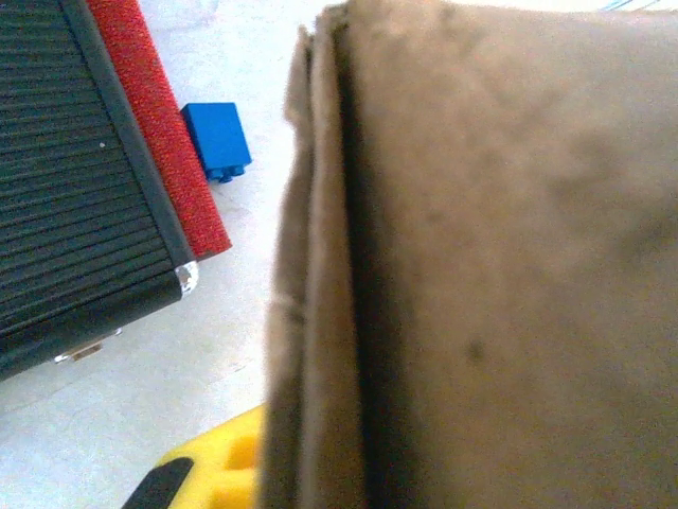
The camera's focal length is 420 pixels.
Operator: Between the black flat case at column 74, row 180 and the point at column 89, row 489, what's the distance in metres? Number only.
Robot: 0.152
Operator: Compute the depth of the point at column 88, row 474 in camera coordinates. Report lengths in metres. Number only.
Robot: 0.204
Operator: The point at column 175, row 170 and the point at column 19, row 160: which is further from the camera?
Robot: point at column 175, row 170
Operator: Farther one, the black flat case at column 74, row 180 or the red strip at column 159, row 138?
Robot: red strip
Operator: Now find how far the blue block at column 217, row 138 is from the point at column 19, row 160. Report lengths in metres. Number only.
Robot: 0.110
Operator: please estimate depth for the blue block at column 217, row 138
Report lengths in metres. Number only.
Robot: 0.242
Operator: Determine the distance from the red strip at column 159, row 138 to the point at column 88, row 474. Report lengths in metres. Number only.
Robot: 0.171
